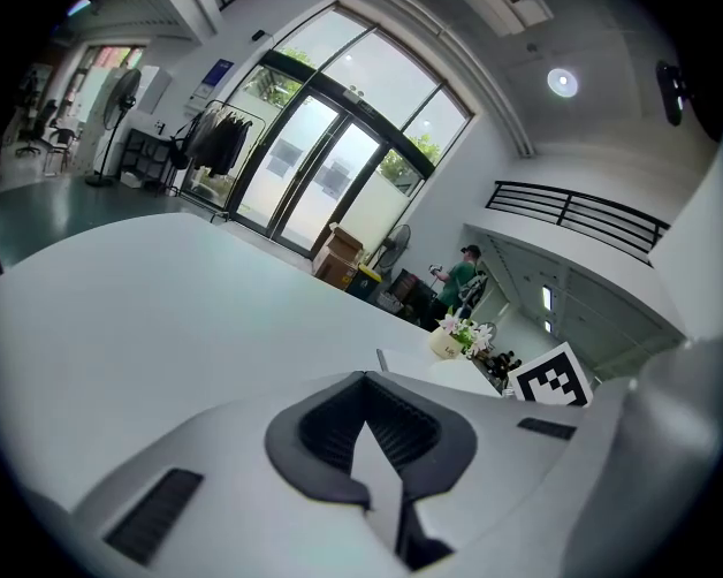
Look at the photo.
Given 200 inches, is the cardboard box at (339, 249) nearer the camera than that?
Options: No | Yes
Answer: Yes
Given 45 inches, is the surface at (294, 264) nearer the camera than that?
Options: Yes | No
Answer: No
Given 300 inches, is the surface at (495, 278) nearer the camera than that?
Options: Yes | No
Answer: Yes
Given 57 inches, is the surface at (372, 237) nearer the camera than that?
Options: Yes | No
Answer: No
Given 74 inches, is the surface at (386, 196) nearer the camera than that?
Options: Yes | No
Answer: No
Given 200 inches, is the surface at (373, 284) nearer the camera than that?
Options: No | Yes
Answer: Yes
